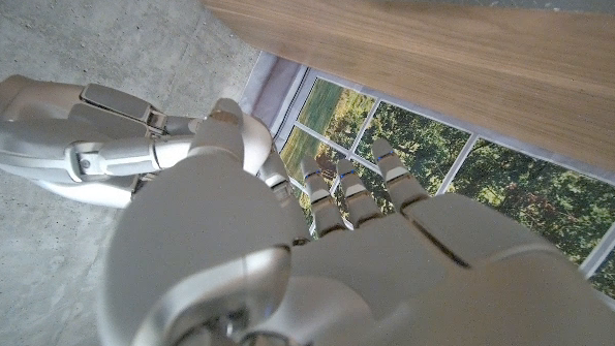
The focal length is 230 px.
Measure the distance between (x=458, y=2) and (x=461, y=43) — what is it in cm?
5.5

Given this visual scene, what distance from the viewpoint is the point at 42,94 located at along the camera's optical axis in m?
0.170

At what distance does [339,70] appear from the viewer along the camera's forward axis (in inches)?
21.18

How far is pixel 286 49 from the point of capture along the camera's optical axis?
24.17 inches

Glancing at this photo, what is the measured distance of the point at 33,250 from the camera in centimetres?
65.9

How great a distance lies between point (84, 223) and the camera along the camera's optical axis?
2.354ft

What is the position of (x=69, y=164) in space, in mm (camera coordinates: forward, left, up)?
(125, 130, 4)

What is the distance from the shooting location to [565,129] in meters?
0.287

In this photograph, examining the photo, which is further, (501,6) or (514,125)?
(514,125)

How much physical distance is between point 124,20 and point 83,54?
125 mm

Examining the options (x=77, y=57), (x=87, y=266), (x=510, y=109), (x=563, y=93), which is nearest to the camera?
(x=563, y=93)

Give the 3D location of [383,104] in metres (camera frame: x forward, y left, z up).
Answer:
(0.511, -0.169, 0.138)

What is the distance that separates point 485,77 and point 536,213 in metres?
0.217

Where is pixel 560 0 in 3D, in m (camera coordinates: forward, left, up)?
(0.170, -0.184, 0.115)

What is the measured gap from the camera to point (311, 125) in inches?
24.15

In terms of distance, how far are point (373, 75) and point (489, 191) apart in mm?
280

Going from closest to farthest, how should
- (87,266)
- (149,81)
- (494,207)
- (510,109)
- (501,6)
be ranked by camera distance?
(501,6)
(510,109)
(494,207)
(149,81)
(87,266)

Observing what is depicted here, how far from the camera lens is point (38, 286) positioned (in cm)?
70.6

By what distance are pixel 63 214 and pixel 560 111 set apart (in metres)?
1.099

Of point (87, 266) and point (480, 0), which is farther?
point (87, 266)

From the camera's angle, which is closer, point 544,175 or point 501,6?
point 501,6

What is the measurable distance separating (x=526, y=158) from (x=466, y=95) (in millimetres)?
141

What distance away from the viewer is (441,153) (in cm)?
43.2
